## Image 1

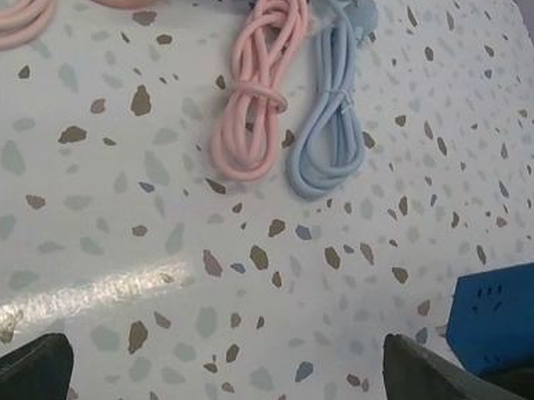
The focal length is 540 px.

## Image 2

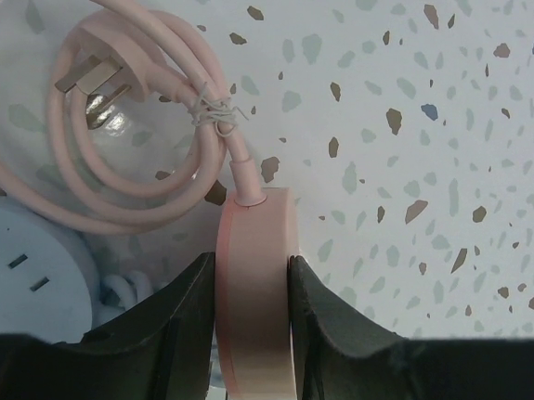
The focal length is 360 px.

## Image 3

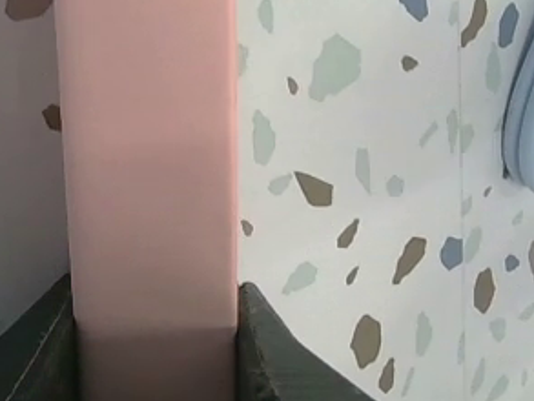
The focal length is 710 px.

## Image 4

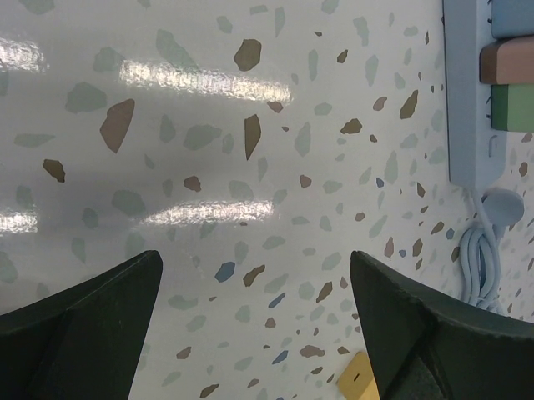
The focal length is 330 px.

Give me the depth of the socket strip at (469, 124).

~265 mm

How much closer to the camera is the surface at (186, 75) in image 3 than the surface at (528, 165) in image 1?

560 mm

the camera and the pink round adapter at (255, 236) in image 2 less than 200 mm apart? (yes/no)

yes

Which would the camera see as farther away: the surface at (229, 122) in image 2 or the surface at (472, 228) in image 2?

the surface at (472, 228) in image 2

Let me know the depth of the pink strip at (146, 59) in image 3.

~105 mm

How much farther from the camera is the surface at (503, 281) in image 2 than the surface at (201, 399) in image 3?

222 mm

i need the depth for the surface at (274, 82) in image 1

~423 mm

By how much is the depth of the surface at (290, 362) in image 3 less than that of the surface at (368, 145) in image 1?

407 mm

